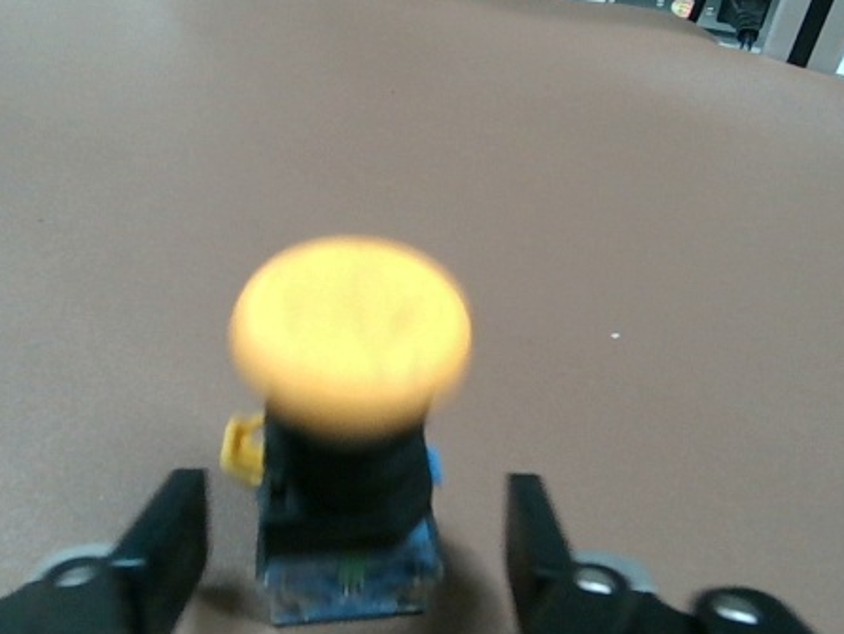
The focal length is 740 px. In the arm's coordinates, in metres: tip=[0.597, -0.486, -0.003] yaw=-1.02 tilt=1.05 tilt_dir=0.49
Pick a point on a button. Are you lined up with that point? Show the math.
Button: pixel (352, 366)
Going straight down, the gripper lands at: (355, 535)
Offset right in the picture ≈ -0.003 m
Offset up in the picture ≈ -0.019 m, after correcting for the viewing angle (in raw pixels, the point is above the landing spot)
Picture right, in the arm's axes = (cos(yaw), sin(yaw)) = (cos(-1.02), sin(-1.02)) = (0.523, -0.852)
Picture up, in the arm's axes = (-sin(yaw), cos(yaw)) = (0.852, 0.523)
Move = offset right * picture right + offset up * picture up = -0.003 * (0.523, -0.852) + (-0.019) * (0.852, 0.523) = (-0.018, -0.007) m
Goal = tip + move = (0.597, -0.486) + (-0.018, -0.007) = (0.579, -0.493) m
Distance to move = sqrt((-0.018)^2 + (-0.007)^2) = 0.019 m
Lined up (within 0.02 m)? 0.019 < 0.02, so yes
